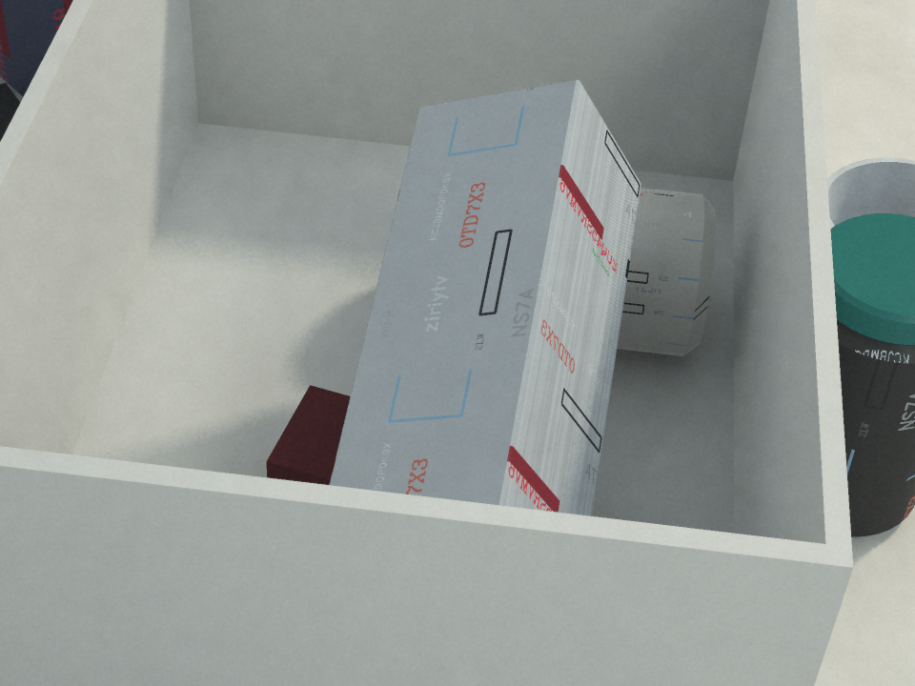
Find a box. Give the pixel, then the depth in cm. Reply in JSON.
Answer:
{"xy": [497, 307], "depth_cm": 60.9}

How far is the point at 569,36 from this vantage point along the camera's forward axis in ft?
2.750

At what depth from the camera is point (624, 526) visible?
0.497m

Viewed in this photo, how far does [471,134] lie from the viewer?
66.4 cm

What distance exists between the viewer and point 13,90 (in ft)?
3.019

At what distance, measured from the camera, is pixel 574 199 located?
0.640m

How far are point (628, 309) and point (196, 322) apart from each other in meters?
0.203

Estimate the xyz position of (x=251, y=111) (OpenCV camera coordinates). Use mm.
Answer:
(-109, -122, 893)

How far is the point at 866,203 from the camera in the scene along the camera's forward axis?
30.51 inches

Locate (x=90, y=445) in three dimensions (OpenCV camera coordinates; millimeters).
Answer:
(-159, 44, 733)

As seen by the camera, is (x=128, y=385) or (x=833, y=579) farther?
(x=128, y=385)

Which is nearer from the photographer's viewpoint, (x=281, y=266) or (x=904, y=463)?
(x=904, y=463)

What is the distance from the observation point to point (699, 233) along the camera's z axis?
2.434ft

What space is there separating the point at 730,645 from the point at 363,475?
14.6 centimetres

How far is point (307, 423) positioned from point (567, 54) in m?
0.269

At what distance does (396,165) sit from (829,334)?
1.215 ft

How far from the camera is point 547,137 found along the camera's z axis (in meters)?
0.644

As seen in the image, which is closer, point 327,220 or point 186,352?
point 186,352
